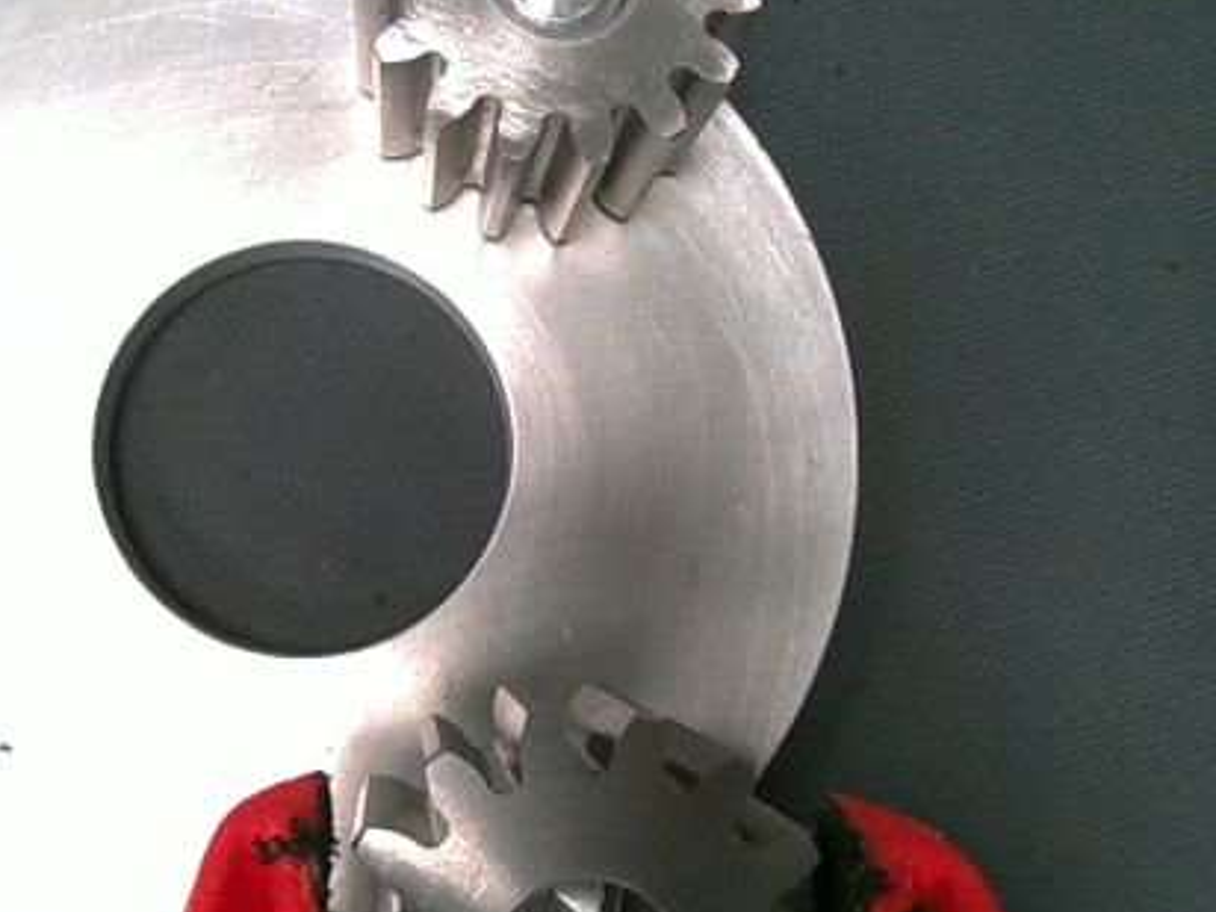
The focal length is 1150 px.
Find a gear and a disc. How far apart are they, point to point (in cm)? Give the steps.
Gear: at (547, 1), depth: about 11.5 cm
Disc: at (140, 122), depth: about 13.7 cm
Offset across the image: about 4.7 cm
Depth offset = 13.7 - 11.5 = 2.2 cm
Straight-line distance = sqrt(offset across the image^2 + depth offset^2) = sqrt(4.7^2 + 2.2^2) = 5.2 cm
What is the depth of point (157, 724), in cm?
13.5
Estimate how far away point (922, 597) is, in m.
0.148
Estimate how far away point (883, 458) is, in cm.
14.9
